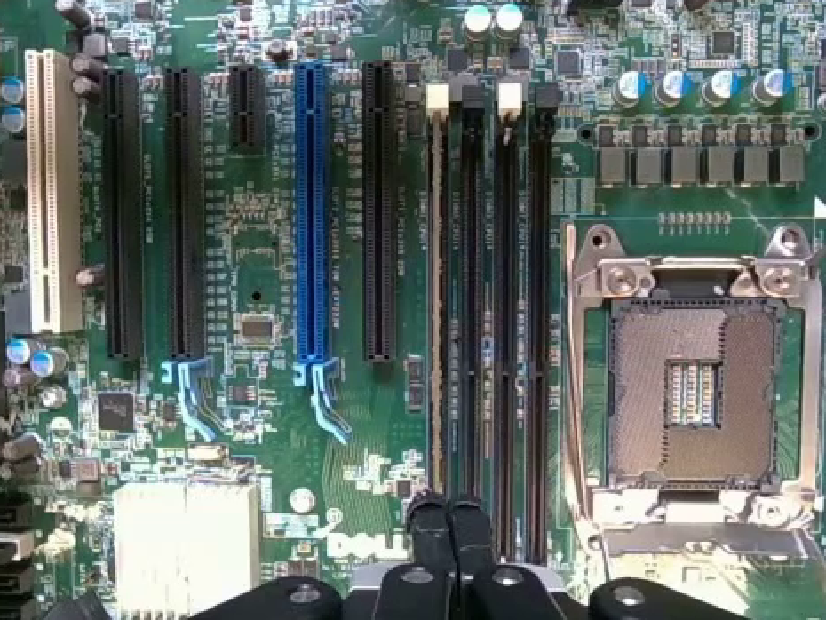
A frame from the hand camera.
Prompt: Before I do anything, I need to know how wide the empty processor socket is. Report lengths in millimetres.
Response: 48mm

